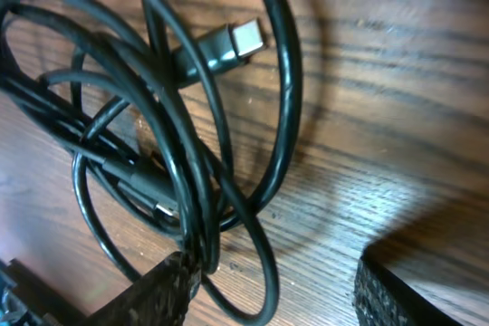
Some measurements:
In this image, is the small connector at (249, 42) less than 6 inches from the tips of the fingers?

Yes.

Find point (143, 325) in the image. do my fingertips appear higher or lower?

Higher.

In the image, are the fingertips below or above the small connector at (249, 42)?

Below.

